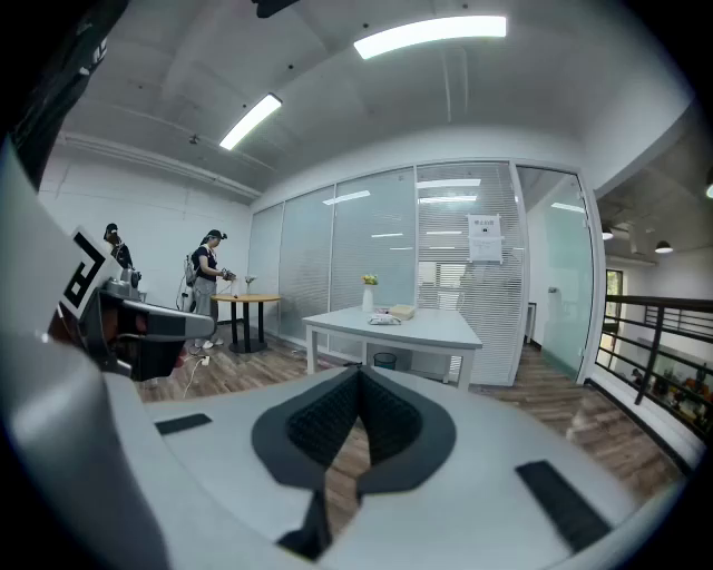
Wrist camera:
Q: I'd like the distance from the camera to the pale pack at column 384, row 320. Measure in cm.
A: 97.7 centimeters
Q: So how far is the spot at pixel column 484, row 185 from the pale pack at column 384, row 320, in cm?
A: 178.3 centimeters
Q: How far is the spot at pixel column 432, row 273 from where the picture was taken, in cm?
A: 165.6 centimeters
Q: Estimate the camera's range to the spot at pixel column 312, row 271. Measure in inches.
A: 93.7 inches
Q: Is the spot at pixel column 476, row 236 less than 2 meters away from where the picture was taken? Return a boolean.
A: True
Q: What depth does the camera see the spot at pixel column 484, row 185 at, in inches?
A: 55.0 inches
